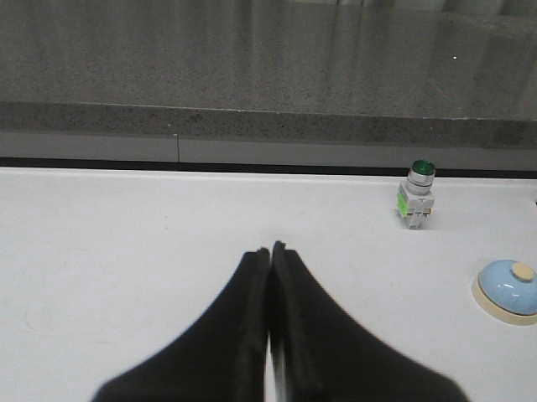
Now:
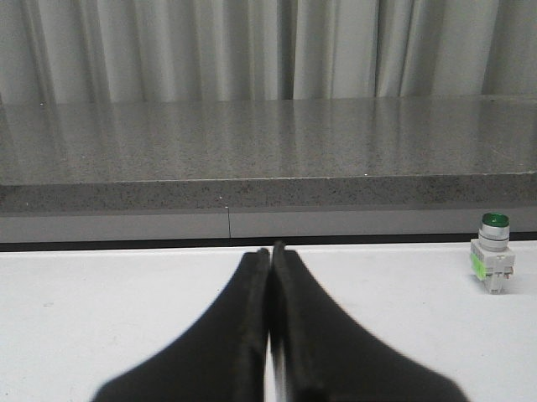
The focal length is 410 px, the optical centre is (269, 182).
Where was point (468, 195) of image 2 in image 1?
[406, 136]
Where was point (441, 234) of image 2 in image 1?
[377, 169]
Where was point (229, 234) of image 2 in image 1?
[175, 159]
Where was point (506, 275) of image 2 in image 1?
[424, 214]
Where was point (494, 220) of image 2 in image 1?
[422, 168]
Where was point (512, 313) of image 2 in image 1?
[422, 248]
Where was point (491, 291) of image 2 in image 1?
[410, 226]
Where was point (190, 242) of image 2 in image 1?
[138, 164]
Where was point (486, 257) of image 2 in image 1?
[409, 200]
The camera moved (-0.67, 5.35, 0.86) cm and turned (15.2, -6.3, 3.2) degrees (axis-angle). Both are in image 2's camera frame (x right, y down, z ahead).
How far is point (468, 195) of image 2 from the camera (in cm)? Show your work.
Match in image 1: (406, 136)
Lens distortion: small
Without the rotation = (406, 136) rotated by (-15.2, 6.3, -3.2) degrees = (459, 237)
Disparity in y = 237 − 195 = 42 px
Pixels from centre = 237 − 182 = 55 px
Depth = (focal length × move down − pixels from centre × move ahead) / disparity = (410 × 5.35 − 55 × 0.86) / 42 = (2193.5 − 47.3) / 42 = 2146.2 / 42 = 51.1 cm
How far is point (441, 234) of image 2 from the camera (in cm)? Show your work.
Match in image 1: (377, 169)
Lens distortion: small
Without the rotation = (377, 169) rotated by (-15.2, 6.3, -3.2) degrees = (433, 273)
Disparity in y = 273 − 234 = 39 px
Pixels from centre = 273 − 182 = 91 px
Depth = (focal length × move down − pixels from centre × move ahead) / disparity = (410 × 5.35 − 91 × 0.86) / 39 = (2193.5 − 78.26) / 39 = 2115.24 / 39 = 54.2 cm
